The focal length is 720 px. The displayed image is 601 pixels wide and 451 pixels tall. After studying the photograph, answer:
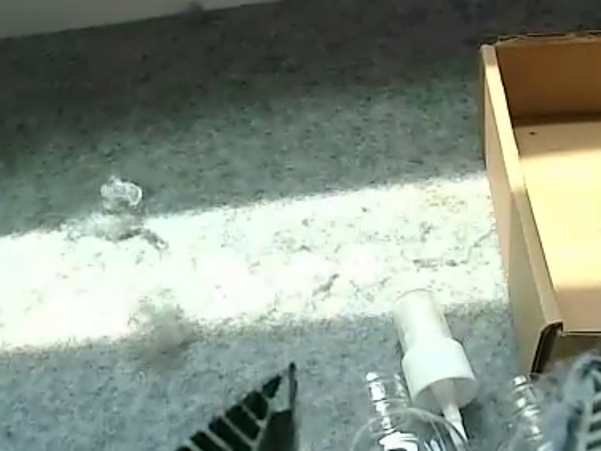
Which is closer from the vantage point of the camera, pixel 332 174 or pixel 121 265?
pixel 121 265

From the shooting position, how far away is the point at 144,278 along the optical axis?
29.7 centimetres

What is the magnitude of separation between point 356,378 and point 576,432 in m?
0.15

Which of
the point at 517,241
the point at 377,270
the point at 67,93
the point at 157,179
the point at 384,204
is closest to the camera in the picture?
the point at 517,241

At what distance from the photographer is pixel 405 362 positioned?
0.783 feet

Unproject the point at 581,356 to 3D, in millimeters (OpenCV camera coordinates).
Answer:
(87, 40, 219)

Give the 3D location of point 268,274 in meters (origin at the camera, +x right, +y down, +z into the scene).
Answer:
(-0.013, 0.020, 0.291)

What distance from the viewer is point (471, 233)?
0.29 meters

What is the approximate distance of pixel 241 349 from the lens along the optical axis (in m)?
0.27

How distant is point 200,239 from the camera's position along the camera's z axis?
1.013ft

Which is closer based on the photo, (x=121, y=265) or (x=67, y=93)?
(x=121, y=265)

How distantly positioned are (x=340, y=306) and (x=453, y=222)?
6.3 centimetres

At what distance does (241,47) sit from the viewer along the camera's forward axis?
0.41m

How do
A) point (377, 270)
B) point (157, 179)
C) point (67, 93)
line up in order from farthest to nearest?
1. point (67, 93)
2. point (157, 179)
3. point (377, 270)

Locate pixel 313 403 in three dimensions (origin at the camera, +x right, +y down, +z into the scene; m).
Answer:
(0.004, 0.062, 0.247)

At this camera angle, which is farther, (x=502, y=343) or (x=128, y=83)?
(x=128, y=83)

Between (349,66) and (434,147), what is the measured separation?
0.08m

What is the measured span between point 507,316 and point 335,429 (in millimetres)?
79

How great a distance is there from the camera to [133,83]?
395 millimetres

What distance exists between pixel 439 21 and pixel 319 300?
0.20m

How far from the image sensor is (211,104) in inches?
14.77

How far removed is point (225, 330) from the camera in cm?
27.4

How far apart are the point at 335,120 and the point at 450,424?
175 millimetres
